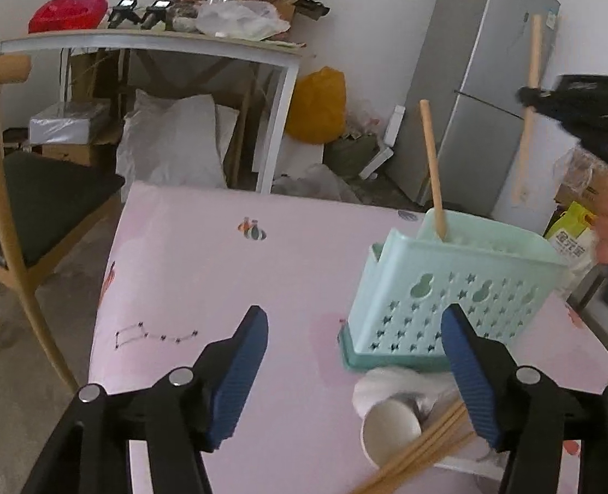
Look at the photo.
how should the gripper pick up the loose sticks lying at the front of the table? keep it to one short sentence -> close gently around the middle of one stick at a time so it doesn't roll or slip away.
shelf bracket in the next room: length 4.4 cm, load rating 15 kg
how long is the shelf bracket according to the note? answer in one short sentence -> the shelf bracket is 4.4 cm long.
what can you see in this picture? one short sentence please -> there's a pink table with a holder, some chopsticks and a white spoon on it, plus a chair, a cluttered table, some bags and a fridge behind.
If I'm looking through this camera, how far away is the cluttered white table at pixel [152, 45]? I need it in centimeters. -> 73.6
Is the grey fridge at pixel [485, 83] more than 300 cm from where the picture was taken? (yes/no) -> No
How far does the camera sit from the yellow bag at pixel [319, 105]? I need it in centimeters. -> 161.6
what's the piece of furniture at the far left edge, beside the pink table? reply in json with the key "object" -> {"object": "chair"}
